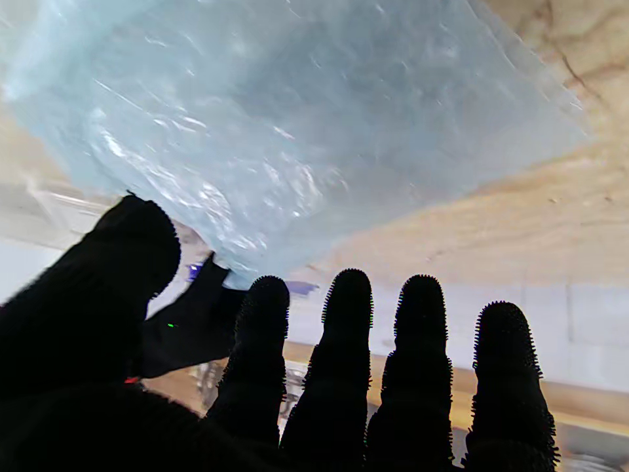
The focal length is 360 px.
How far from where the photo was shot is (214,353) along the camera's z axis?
0.295 metres

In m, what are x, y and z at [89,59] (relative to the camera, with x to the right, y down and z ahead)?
(-0.093, -0.073, 0.151)

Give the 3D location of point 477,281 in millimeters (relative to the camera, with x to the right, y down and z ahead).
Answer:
(222, 62, 481)

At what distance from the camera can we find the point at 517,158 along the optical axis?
17.2 cm

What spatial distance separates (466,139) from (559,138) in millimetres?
37

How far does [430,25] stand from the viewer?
11.0cm

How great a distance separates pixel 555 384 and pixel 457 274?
0.567ft

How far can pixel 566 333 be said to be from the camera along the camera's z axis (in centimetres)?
42.5

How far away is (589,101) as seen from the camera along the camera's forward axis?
128 mm

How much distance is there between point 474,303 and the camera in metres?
0.514

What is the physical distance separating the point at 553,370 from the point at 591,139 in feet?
1.265

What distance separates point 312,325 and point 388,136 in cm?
61.7

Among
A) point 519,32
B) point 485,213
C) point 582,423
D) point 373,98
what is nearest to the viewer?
point 519,32

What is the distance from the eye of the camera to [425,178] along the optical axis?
20.2cm

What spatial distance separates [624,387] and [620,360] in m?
0.028

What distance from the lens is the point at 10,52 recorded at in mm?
157

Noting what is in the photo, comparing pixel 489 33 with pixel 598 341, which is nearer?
pixel 489 33

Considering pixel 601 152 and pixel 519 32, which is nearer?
pixel 519 32

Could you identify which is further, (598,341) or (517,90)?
(598,341)

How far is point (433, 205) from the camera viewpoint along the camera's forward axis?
0.243m

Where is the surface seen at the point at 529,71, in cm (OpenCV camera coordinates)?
(7.2, -5.5, 12.0)

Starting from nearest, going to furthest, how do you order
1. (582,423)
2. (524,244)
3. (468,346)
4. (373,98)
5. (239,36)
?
(239,36) < (373,98) < (524,244) < (582,423) < (468,346)

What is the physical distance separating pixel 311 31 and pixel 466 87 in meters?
0.060
